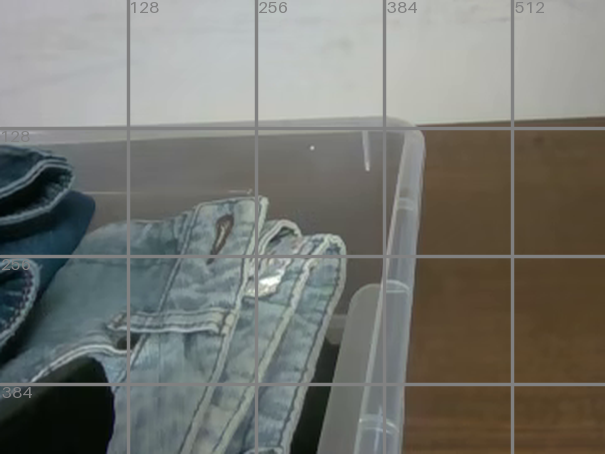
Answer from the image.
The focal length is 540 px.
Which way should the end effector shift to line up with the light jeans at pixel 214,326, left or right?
Left.
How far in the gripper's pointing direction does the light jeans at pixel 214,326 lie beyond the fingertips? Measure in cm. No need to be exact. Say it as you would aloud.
Ten centimetres.
